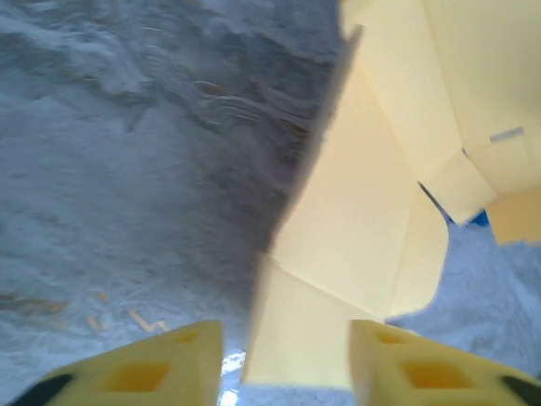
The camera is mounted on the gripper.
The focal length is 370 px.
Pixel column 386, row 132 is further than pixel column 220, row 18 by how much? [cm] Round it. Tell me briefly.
Close to 4 centimetres.
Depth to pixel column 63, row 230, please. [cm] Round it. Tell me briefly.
Around 13 centimetres.
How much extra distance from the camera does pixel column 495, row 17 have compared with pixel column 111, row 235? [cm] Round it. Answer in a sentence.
That's about 3 centimetres.
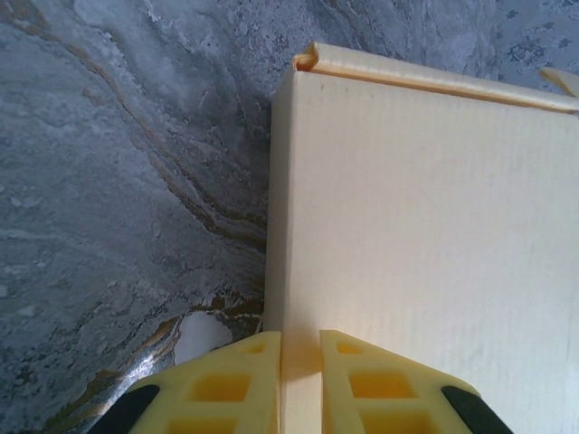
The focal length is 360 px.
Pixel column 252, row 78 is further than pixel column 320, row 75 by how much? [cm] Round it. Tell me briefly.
Close to 3 centimetres.
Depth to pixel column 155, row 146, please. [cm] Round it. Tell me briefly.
Around 9 centimetres.
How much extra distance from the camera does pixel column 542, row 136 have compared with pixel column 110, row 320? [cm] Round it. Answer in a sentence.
That's about 3 centimetres.
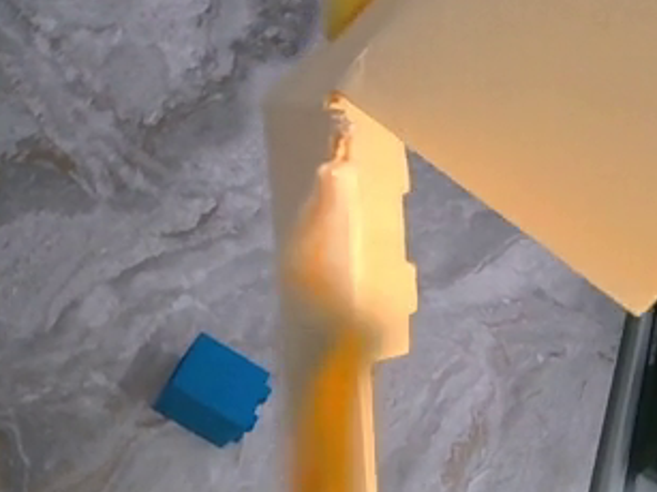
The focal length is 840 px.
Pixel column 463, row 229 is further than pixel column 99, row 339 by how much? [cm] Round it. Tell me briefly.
Close to 14 centimetres.
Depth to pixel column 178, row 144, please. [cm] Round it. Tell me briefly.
Around 48 centimetres.
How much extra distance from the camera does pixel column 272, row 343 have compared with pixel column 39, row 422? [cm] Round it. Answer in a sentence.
That's about 7 centimetres.
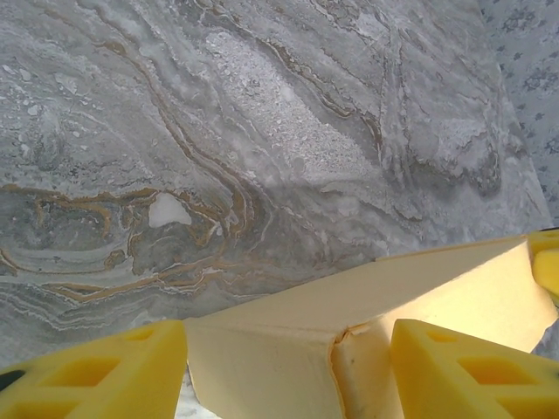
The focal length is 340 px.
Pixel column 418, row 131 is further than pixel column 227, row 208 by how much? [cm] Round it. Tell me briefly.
Close to 15 centimetres.
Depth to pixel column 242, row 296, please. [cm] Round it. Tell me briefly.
Around 19 centimetres.
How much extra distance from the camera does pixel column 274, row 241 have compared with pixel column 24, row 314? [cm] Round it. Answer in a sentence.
That's about 8 centimetres.
